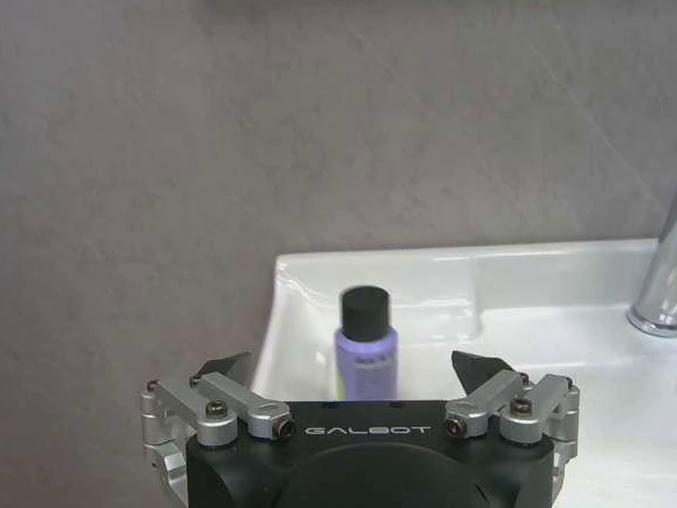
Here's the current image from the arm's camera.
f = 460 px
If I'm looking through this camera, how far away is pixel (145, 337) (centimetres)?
55.6 centimetres.
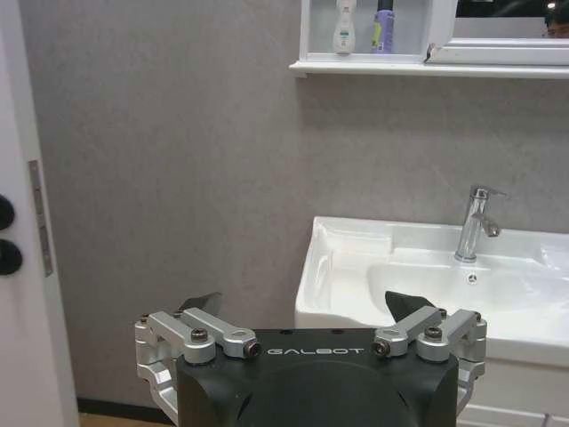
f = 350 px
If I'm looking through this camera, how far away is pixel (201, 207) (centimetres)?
101.2 centimetres.
